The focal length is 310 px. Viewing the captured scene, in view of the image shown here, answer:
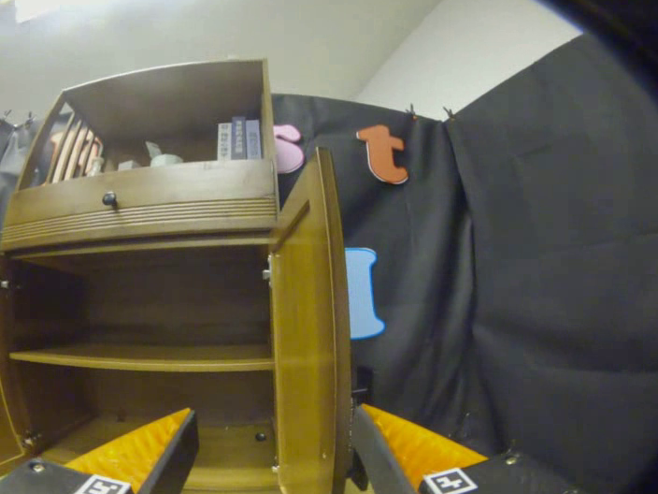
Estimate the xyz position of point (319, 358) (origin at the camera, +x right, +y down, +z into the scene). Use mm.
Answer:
(-5, 88, 196)

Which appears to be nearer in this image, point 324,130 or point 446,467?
point 446,467

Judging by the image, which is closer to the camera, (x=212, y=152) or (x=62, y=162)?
(x=62, y=162)

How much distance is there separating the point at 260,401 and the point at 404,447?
2.276 feet

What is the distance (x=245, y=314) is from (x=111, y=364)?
386 mm

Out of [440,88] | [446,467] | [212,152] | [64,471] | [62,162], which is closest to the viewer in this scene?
[64,471]

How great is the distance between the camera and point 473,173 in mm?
998

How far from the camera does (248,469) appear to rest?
39.7 centimetres

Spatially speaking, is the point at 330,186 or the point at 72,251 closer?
the point at 330,186

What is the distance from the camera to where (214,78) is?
58.3 cm

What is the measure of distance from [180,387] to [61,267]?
451mm

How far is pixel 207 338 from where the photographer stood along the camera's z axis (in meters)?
0.649

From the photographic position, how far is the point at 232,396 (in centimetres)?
63.6

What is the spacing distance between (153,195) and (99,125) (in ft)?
1.671

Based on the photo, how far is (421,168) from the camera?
101.6 cm

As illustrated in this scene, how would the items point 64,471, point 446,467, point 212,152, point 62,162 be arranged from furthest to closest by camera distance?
point 212,152 > point 62,162 > point 446,467 > point 64,471

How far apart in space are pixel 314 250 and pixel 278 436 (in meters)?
0.333

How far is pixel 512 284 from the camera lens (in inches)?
31.47

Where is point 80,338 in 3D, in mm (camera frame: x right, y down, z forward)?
(-608, 239, 517)

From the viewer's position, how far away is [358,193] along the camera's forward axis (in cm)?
90.5

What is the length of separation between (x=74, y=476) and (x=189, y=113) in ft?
2.824

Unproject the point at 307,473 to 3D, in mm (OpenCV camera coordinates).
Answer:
(-7, 229, 197)

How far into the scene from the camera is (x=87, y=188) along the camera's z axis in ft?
1.208
